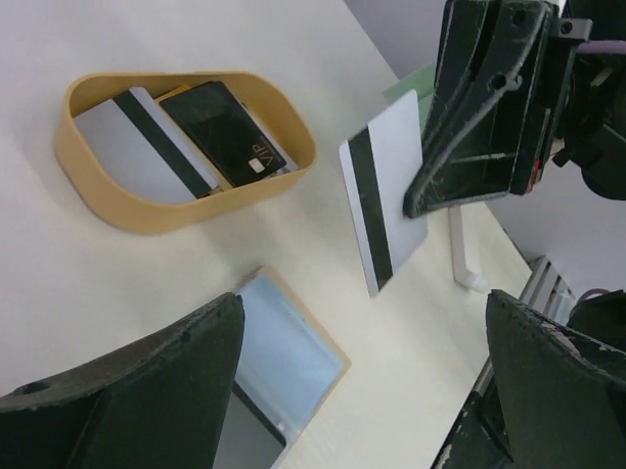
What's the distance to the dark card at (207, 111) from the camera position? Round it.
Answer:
33 centimeters
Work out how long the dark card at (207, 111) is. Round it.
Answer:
8 centimeters
